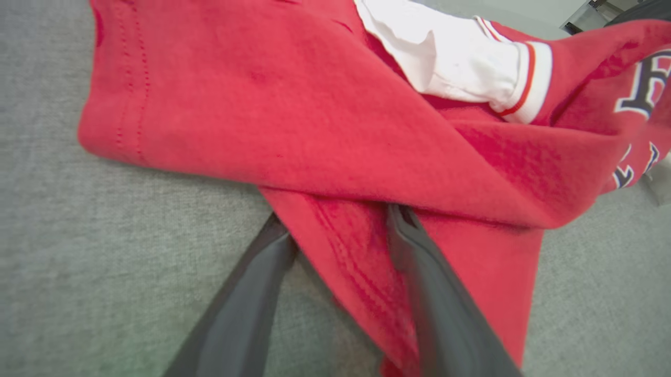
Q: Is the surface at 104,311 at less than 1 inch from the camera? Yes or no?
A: no
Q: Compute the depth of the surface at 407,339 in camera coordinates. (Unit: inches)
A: ~3.2 inches
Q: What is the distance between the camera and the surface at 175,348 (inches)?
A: ~2.6 inches
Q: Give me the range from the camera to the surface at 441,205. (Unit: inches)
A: ~3.6 inches
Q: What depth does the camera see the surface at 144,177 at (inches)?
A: ~3.3 inches
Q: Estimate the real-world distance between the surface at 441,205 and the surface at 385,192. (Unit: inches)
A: ~0.9 inches
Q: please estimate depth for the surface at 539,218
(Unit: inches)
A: ~4.0 inches
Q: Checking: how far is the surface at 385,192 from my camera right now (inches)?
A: ~3.4 inches
